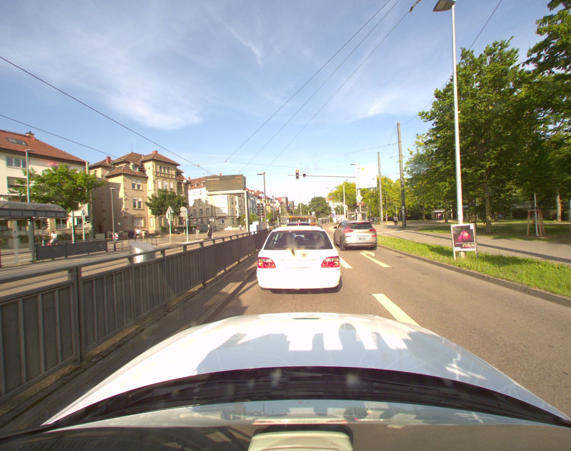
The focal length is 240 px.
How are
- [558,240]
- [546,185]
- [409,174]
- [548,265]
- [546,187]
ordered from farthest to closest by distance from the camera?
1. [409,174]
2. [546,187]
3. [546,185]
4. [558,240]
5. [548,265]

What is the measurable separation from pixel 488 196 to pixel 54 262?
25.4 m

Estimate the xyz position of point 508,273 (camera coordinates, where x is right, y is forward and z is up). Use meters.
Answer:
(5.51, 5.52, -1.16)

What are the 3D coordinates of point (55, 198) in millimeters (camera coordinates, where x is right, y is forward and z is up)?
(-28862, 31473, 3394)

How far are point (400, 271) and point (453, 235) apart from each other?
2580 millimetres

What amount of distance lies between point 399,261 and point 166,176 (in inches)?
2153

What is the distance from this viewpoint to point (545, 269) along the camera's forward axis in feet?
17.0

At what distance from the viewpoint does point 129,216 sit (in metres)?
47.9

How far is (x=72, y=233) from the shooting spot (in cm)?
3272

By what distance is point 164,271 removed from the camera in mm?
3819

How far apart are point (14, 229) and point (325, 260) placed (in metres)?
16.0

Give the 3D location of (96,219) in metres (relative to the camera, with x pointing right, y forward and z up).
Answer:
(-37.42, 49.36, 1.22)

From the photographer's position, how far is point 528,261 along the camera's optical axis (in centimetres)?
600

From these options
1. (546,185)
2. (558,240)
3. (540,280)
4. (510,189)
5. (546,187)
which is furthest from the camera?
(510,189)

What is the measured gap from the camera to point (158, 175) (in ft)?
168

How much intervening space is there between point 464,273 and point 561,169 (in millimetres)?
7776

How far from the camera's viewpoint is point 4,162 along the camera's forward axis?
112 ft

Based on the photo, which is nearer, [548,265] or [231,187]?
[548,265]

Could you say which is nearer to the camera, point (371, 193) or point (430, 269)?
point (430, 269)

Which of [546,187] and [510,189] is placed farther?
[510,189]

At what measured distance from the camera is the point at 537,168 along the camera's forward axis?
1148 cm

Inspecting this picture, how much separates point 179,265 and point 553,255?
1037 cm

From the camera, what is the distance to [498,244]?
9.83m
